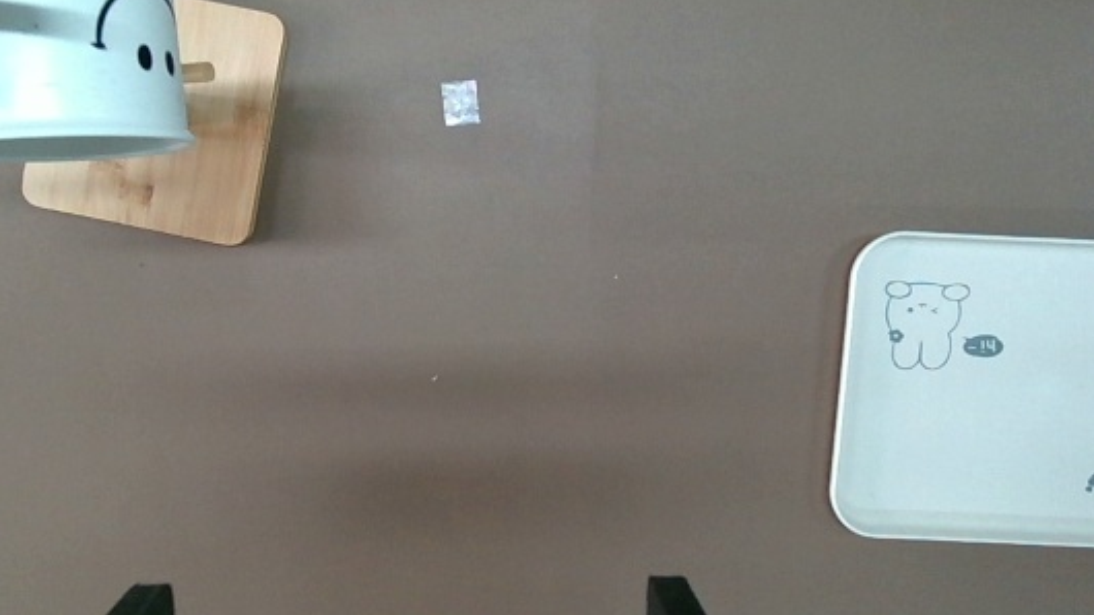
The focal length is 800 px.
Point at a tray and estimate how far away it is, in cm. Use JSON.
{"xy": [981, 353], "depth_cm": 56.3}
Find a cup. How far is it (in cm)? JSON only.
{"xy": [50, 60], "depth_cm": 27.2}
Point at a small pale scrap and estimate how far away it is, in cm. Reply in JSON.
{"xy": [457, 91], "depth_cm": 55.3}
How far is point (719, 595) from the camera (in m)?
0.586
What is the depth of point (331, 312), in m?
0.569
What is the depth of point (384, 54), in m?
0.551
